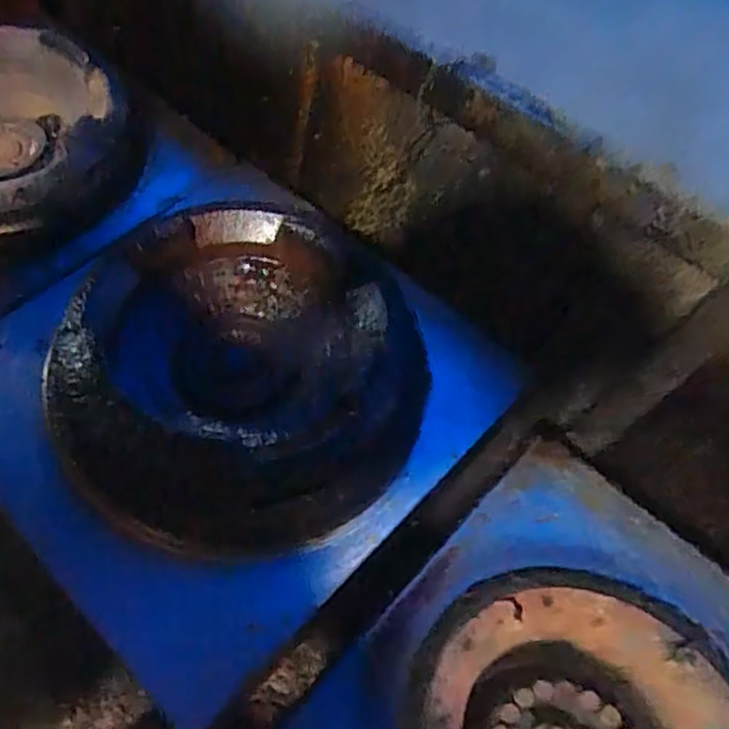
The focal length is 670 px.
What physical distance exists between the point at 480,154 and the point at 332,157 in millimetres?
260

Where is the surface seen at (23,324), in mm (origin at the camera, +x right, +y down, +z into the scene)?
(-406, -48, 735)

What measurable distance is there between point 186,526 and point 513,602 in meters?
0.334

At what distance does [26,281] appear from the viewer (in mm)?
759

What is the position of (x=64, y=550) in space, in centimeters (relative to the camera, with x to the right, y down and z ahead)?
(-30.5, 18.9, 63.1)

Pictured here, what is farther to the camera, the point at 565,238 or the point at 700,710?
the point at 565,238

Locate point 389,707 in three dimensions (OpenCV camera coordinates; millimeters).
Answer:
(18, 331, 660)

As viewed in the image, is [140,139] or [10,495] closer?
[10,495]

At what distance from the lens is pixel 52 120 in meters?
0.883

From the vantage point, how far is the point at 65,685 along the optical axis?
46.52 inches

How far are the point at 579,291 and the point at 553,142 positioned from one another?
0.203 metres

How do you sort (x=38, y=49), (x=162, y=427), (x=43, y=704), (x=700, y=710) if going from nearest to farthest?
(x=162, y=427)
(x=700, y=710)
(x=38, y=49)
(x=43, y=704)

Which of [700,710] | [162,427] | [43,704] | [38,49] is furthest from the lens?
[43,704]

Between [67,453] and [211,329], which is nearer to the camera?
[67,453]

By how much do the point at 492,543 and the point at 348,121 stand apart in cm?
60.2

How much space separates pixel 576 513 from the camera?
819 mm

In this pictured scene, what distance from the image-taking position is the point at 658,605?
74.8 cm

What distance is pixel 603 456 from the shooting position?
0.968m

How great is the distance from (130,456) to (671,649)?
567mm

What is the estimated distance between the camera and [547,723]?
72.7cm

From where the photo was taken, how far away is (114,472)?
0.635m

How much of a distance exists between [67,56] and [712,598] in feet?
3.295

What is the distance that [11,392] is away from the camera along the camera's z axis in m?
0.693
